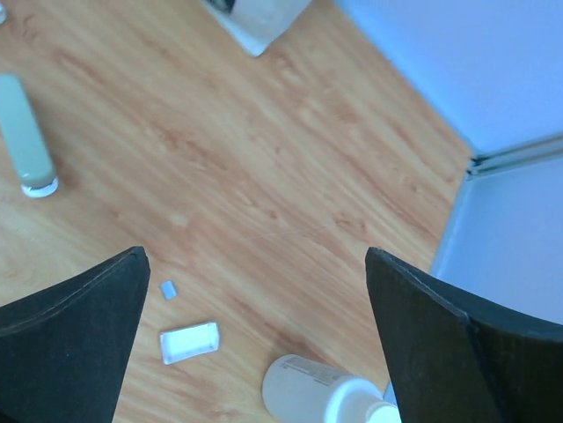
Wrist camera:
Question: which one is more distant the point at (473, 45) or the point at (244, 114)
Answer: The point at (473, 45)

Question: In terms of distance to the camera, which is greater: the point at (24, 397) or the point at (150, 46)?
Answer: The point at (150, 46)

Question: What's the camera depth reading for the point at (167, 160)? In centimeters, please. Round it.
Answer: 41 cm

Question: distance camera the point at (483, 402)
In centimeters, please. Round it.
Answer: 7 cm

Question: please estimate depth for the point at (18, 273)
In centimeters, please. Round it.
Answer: 32 cm

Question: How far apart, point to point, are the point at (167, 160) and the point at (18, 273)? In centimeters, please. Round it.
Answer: 18 cm

